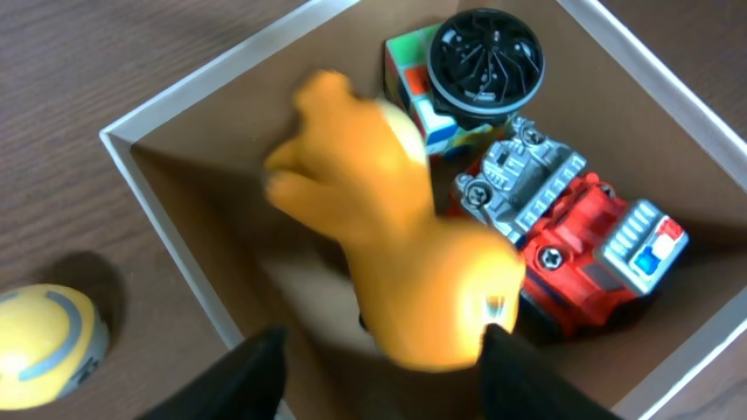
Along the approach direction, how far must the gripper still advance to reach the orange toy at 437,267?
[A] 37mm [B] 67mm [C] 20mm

[A] 37mm

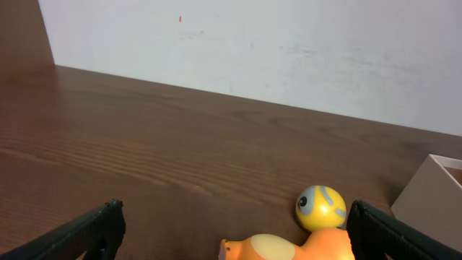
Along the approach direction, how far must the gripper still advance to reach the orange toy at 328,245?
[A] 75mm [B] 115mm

[A] 75mm

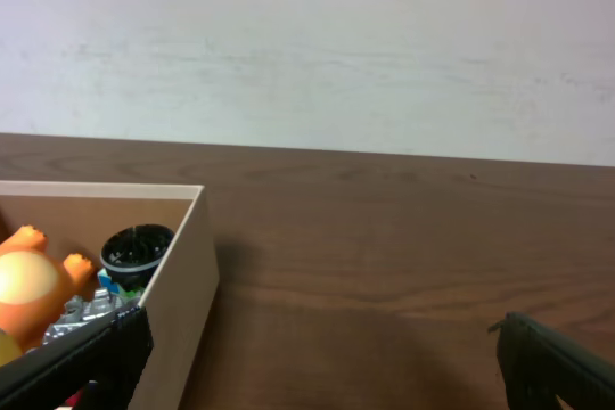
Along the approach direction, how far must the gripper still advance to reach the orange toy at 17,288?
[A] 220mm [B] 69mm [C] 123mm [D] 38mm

[C] 123mm

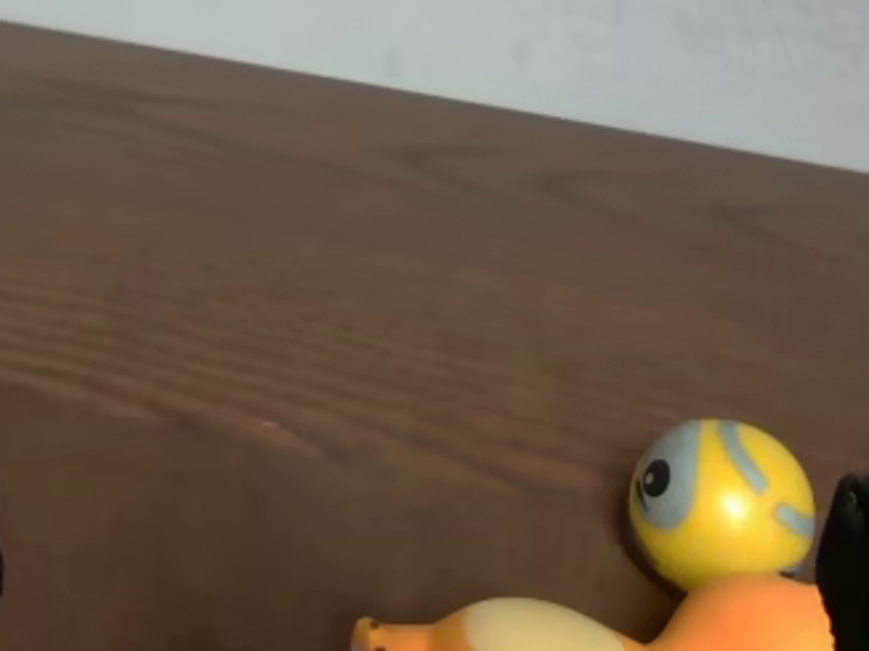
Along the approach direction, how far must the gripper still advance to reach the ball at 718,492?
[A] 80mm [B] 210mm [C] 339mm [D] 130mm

[D] 130mm

